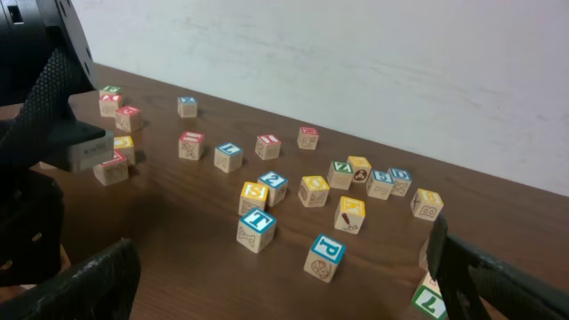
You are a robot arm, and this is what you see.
Measured left/right from the fingertips, the cube located at (x=271, y=179) sits 1.5 cm left.
The left/right displacement of the pale block located at (x=315, y=188) relative to the tool tip is 4.2 cm right.
From where the picture was taken, the cube located at (x=271, y=179) is about 37.3 cm away.
